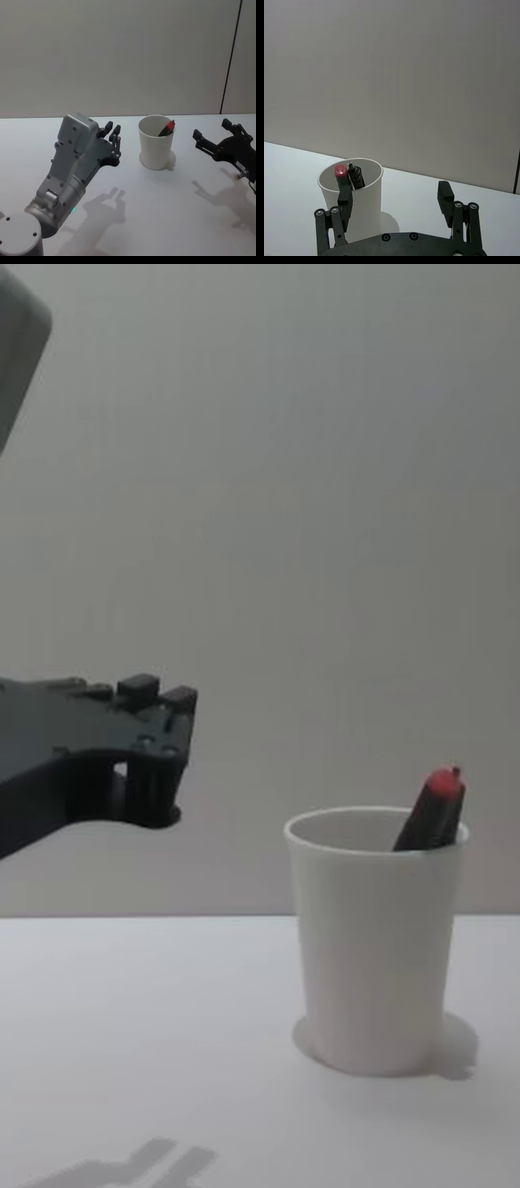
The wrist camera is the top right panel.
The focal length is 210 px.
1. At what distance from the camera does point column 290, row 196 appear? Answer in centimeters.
43.1
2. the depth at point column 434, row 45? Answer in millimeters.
380
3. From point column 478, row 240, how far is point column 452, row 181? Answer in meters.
0.347
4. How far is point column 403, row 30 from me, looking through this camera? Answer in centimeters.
39.6
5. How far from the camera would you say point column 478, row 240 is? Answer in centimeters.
11.8
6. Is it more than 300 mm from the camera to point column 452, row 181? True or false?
True.
